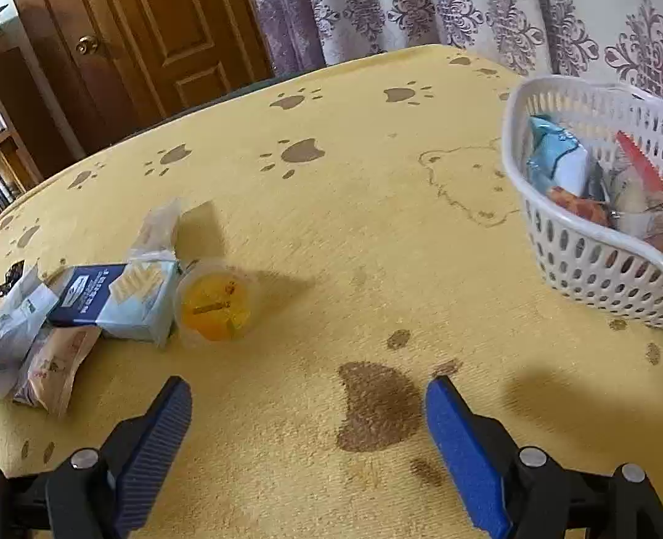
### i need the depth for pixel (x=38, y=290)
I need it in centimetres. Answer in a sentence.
Pixel (x=38, y=290) has a depth from the camera of 22.0 centimetres.

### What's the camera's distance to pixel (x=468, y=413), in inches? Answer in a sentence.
Looking through the camera, pixel (x=468, y=413) is about 3.7 inches away.

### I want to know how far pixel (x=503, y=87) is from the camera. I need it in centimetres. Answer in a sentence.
Pixel (x=503, y=87) lies at roughly 35.7 centimetres from the camera.

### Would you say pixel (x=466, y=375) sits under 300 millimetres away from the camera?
yes

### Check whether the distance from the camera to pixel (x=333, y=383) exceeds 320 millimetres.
no

